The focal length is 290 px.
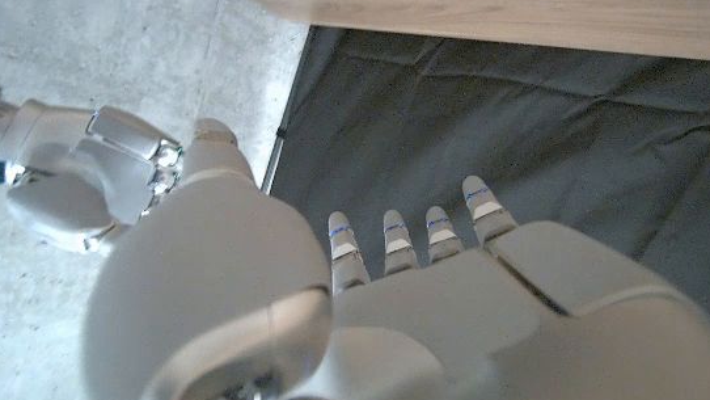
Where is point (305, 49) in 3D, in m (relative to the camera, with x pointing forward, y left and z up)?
(0.760, 0.125, 0.357)

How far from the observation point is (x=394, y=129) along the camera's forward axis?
570 mm

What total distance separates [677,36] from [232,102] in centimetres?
81.3

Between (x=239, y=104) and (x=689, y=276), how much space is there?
88.9 cm

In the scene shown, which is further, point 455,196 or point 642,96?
point 455,196

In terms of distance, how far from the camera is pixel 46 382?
69.2cm

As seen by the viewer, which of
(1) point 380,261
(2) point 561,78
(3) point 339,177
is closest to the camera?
(2) point 561,78

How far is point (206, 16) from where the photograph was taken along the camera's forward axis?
2.187ft

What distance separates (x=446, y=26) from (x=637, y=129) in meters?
0.290

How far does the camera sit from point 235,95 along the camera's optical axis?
0.770 m

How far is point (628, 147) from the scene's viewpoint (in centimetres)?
35.2

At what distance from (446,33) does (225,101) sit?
0.557m

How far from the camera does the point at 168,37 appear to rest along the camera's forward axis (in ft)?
2.079

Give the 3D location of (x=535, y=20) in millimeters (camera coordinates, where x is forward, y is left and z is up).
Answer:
(353, -223, 203)

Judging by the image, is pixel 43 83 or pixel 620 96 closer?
pixel 620 96

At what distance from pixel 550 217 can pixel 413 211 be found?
21.9 centimetres

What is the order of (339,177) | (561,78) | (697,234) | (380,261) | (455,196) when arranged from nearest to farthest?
(697,234), (561,78), (455,196), (380,261), (339,177)

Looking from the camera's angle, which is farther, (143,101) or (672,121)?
(143,101)

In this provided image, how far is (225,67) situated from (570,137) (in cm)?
73.5

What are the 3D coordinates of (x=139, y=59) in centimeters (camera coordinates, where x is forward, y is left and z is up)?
(61.6, 44.0, 26.3)

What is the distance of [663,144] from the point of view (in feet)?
1.089

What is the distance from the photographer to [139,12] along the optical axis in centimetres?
59.0

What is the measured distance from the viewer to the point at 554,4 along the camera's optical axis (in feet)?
1.029
